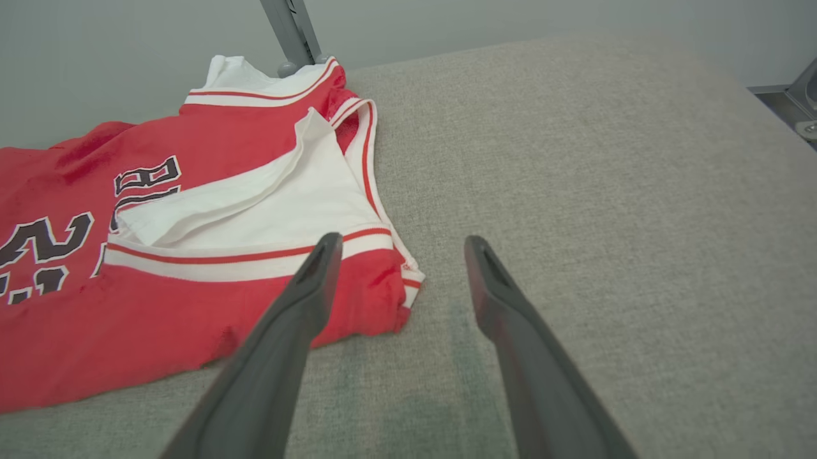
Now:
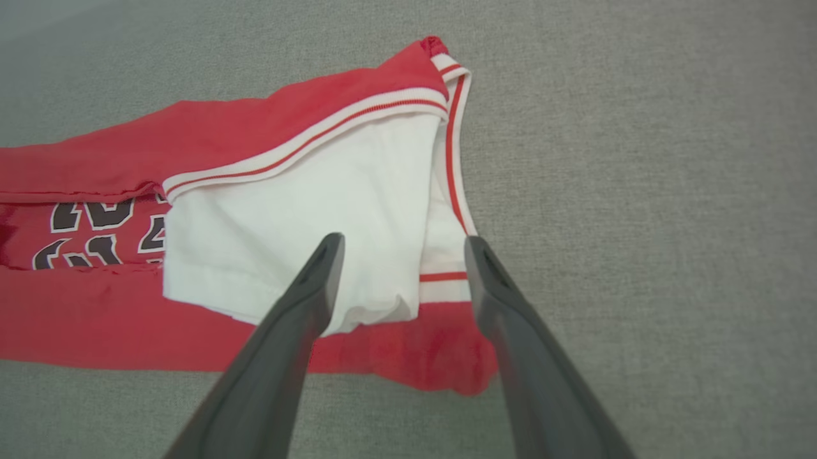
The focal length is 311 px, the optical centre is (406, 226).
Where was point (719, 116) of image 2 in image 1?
[660, 276]
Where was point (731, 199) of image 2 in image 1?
[694, 373]
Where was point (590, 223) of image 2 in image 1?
hidden
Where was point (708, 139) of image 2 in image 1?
[655, 303]
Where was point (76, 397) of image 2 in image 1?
out of view
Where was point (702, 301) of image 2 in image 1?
out of view
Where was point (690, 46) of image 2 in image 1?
[616, 200]
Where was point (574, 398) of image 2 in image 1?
on the gripper
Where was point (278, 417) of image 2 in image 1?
on the gripper
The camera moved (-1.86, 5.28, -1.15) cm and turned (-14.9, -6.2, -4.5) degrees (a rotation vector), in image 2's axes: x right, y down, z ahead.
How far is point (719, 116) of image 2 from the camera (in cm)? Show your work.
Match in image 1: (660, 276)
Lens distortion: too large to triangulate
Depth ~ 14.9 cm
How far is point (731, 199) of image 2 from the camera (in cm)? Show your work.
Match in image 1: (694, 373)
Lens distortion: too large to triangulate
Depth ~ 13.8 cm
